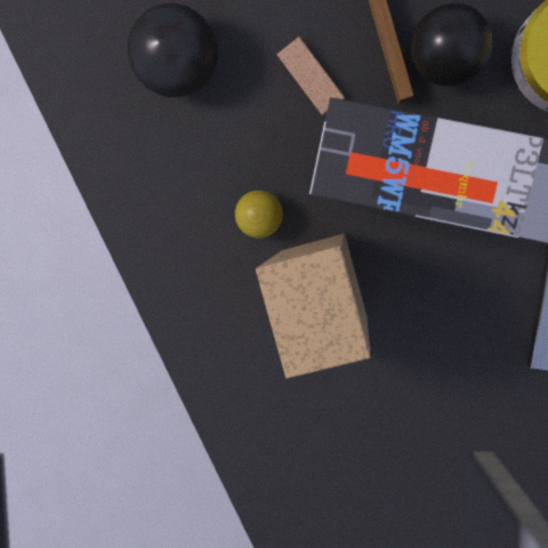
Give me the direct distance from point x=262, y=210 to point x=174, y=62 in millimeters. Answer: 122
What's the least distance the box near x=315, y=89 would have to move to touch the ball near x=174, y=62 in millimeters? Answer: 45
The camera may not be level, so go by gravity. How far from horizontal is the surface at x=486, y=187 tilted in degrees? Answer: 0
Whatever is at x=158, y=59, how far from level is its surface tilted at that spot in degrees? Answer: 22
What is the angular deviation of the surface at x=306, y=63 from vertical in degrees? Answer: 90
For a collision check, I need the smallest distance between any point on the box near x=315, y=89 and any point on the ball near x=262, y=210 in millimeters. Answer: 72
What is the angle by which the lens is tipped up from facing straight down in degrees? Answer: 9
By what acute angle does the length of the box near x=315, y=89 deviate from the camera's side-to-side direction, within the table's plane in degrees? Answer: 53
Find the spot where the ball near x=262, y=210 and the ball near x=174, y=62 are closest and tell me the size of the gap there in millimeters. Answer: 85
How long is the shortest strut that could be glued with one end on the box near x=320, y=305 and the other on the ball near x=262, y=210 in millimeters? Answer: 15
